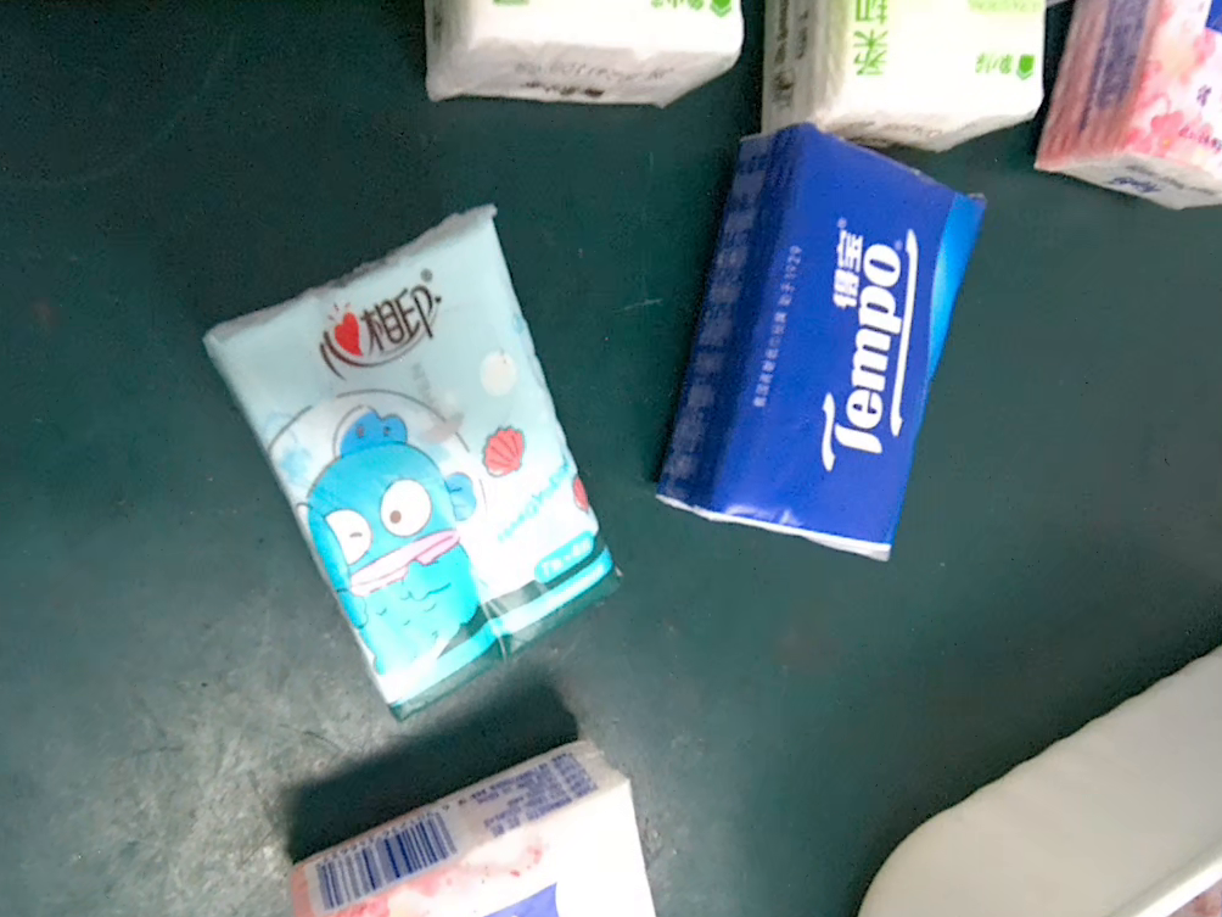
> The teal packet at 384,379 — how wide is it in reality (centimetres)?
4.8 centimeters.
> checking depth order, the dark blue Tempo packet at 846,241 or the teal packet at 384,379 nearer the camera?
The teal packet.
> What's the length of the vector from the dark blue Tempo packet at 846,241 to the teal packet at 384,379 (centimetres)?
9.5 centimeters.
> The dark blue Tempo packet at 846,241: how wide (centimetres)?
5.0 centimeters.
> How long is it, the teal packet at 384,379 (centimetres)?
6.9 centimeters.
